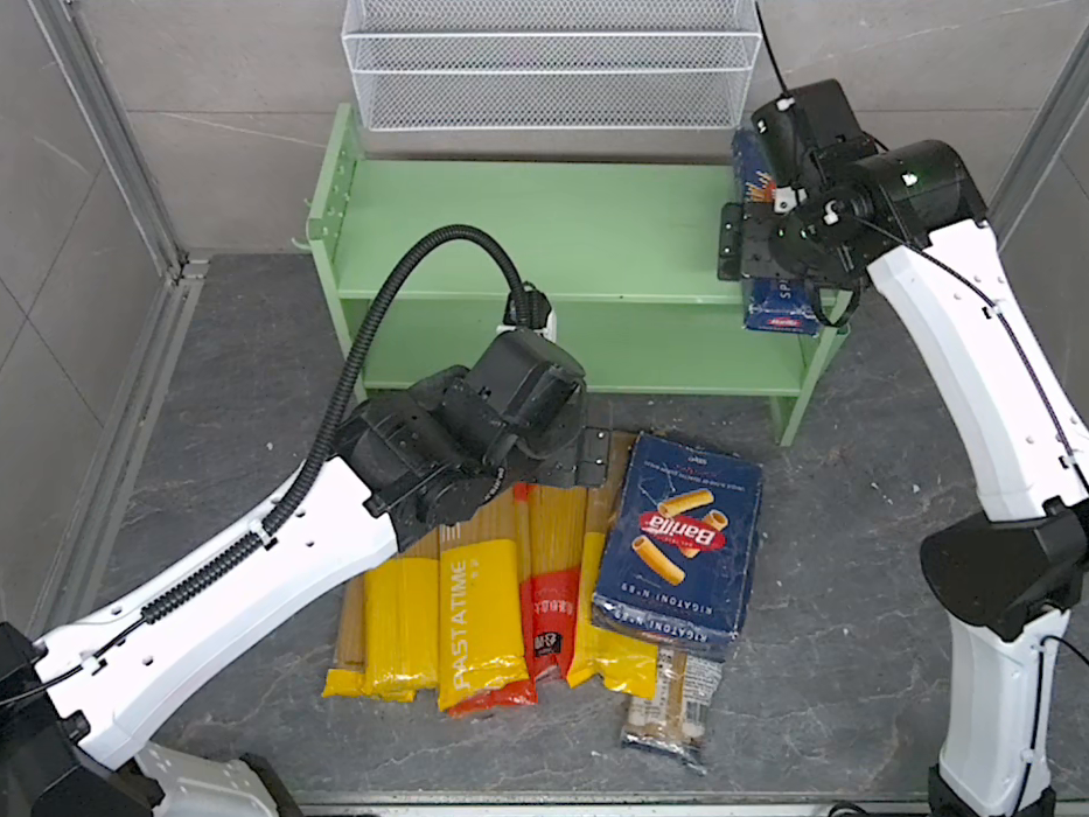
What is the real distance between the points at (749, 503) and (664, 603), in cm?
14.4
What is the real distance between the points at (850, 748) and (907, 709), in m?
0.073
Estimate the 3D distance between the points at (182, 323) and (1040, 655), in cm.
104.4
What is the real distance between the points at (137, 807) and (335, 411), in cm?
22.5
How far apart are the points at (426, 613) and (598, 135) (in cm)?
62.5
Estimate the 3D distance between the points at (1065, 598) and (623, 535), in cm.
39.6
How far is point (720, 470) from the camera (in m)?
0.914
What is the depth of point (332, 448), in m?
0.495
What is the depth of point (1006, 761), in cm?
61.3
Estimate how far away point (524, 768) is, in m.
0.807
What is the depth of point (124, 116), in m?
1.081
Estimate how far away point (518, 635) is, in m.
0.828
